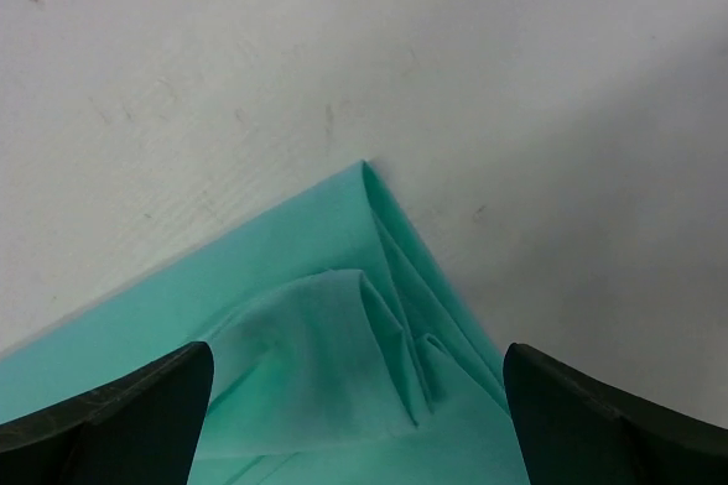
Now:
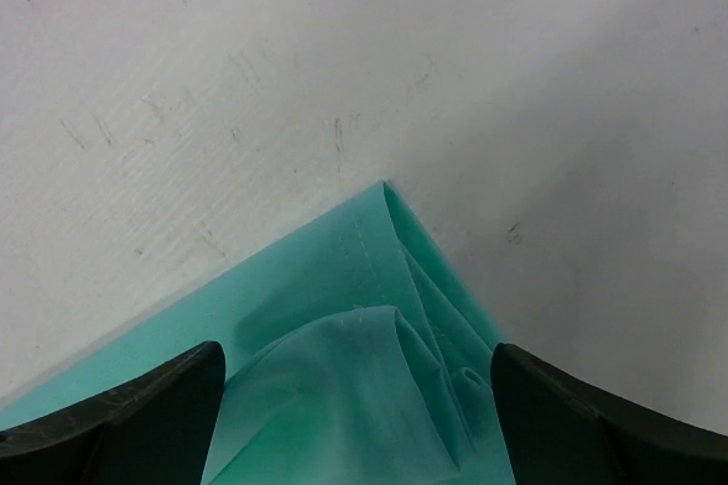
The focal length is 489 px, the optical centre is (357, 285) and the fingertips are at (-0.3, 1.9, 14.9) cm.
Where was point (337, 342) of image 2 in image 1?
[310, 302]
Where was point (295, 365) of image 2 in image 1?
[272, 321]
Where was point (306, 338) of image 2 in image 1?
[283, 297]
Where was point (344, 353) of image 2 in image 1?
[315, 312]
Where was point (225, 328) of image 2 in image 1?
[216, 288]
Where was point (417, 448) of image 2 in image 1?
[378, 404]
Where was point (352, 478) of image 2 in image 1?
[319, 428]
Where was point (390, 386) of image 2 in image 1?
[354, 346]
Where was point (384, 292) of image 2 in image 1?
[356, 258]
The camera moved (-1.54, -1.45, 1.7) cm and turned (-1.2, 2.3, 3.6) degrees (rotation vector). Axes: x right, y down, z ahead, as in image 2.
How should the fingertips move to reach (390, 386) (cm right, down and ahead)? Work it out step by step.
In image 1: (354, 346)
Lens distortion: small
With the camera's turn undone = (354, 346) rotated by (1.2, -2.3, -3.6) degrees = (338, 336)
Disparity in x = 338 - 390 = -52 px
Pixels from centre = 338 - 357 = -19 px
Depth = (focal length * move right - pixels from centre * move ahead) / disparity = (489 * (-1.54) - (-19) * 1.7) / (-52) = (-753.06 - (-32.3)) / (-52) = -720.76 / (-52) = 13.9 cm
Right of the camera = (x - centre x) * depth / focal length = (390 - 357) * 13.9 / 489 = 0.9 cm
Down from the camera = (y - centre y) * depth / focal length = (386 - 285) * 13.9 / 489 = 2.9 cm
Offset = (right, down, depth) - fingertips = (0.9, 2.9, 13.9) - (-0.3, 1.9, 14.9) = (1.2, 1.0, -1.0) cm
Would closing now pinch that exact spot? yes
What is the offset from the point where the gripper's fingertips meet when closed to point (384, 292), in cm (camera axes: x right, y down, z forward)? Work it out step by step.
In image 1: (356, 258)
Lens distortion: small
With the camera's turn undone = (356, 258) rotated by (1.2, -2.3, -3.6) degrees = (334, 248)
Disparity in x = 334 - 384 = -50 px
Pixels from centre = 334 - 357 = -23 px
Depth = (focal length * move right - pixels from centre * move ahead) / disparity = (489 * (-1.54) - (-23) * 1.7) / (-50) = (-753.06 - (-39.1)) / (-50) = -713.96 / (-50) = 14.3 cm
Right of the camera = (x - centre x) * depth / focal length = (384 - 357) * 14.3 / 489 = 0.8 cm
Down from the camera = (y - centre y) * depth / focal length = (292 - 285) * 14.3 / 489 = 0.2 cm
Offset = (right, down, depth) - fingertips = (0.8, 0.2, 14.3) - (-0.3, 1.9, 14.9) = (1.1, -1.7, -0.6) cm
Would closing now pinch that exact spot? maybe
